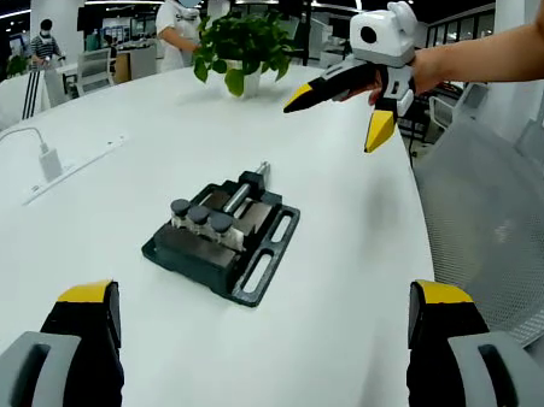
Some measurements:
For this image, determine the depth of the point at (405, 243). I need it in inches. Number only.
11.9
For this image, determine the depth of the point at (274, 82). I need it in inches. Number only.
42.2
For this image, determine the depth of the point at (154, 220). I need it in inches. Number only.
11.6
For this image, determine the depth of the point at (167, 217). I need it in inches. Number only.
11.9
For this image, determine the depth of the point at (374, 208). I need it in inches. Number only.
14.1
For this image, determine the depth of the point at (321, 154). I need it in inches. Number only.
19.3
